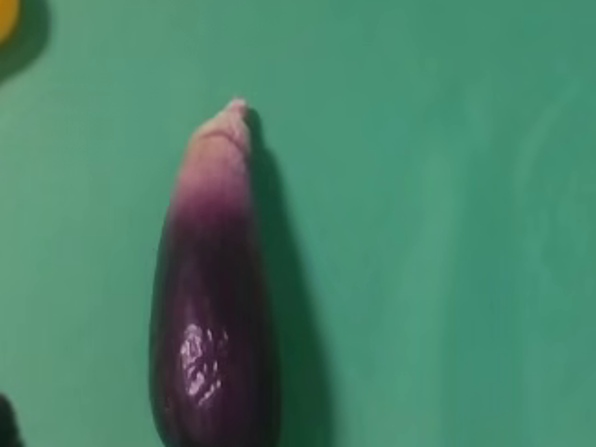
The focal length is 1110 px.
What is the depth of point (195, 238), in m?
0.38
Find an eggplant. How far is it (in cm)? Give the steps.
Position in the image: (214, 359)
Edge pixels: (154, 299), (266, 289)
Span in the image = sqrt((266 - 154)**2 + (299 - 289)**2) = 112 px
Actual span ~ 3.7 cm
Distance from the camera = focal length * actual span / span in the image = 1110 * 3.7 / 112 = 36.7 cm
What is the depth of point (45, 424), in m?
0.38
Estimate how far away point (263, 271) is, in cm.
39.4
